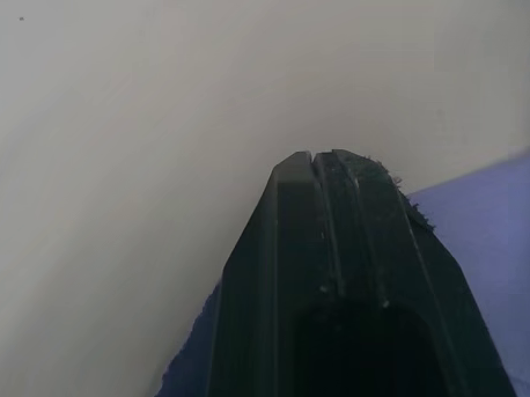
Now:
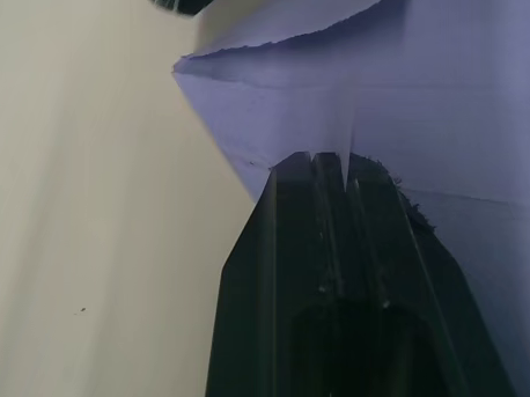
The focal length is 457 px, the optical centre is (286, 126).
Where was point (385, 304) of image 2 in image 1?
on the gripper
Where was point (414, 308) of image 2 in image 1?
on the gripper
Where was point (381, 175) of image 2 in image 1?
on the gripper
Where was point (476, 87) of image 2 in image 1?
out of view
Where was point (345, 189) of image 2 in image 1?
on the gripper
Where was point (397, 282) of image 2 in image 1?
on the gripper
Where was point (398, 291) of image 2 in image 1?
on the gripper
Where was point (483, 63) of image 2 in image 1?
out of view
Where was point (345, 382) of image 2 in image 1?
on the gripper
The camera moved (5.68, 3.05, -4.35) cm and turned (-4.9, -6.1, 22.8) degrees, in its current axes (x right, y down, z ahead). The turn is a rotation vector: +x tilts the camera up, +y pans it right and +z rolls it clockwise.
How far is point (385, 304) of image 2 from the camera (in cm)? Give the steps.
In image 1: it moves with the camera, so can't triangulate
Depth ≈ 5.6 cm
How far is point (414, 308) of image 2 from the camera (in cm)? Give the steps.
In image 1: it moves with the camera, so can't triangulate
Depth ≈ 5.5 cm
